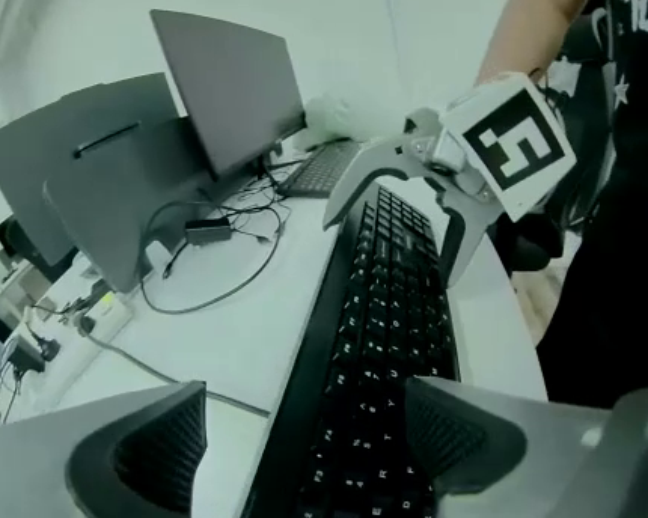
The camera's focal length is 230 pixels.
[INFO] distance camera to the spot at pixel (204, 371) (centimeters): 21.3
[INFO] distance camera to the spot at pixel (137, 163) (centimeters): 33.0
[INFO] distance camera to the spot at pixel (261, 301) (centimeters): 28.5
[INFO] distance camera to the spot at pixel (437, 300) (centimeters): 21.0
[INFO] distance camera to the spot at pixel (140, 130) (centimeters): 32.6
